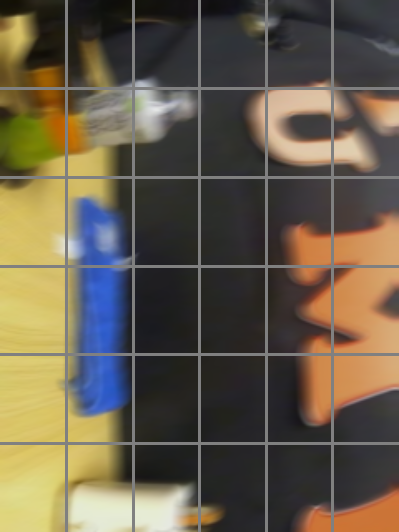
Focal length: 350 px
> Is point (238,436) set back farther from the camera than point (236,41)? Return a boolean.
False
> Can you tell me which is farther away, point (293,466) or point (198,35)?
point (198,35)
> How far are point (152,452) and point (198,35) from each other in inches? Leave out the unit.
35.8
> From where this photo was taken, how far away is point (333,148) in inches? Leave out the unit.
26.9
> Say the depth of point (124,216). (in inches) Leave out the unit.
26.8
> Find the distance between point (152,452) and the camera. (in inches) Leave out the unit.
20.6
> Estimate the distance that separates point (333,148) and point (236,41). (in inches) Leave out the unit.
15.3
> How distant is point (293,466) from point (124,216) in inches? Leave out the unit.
23.9
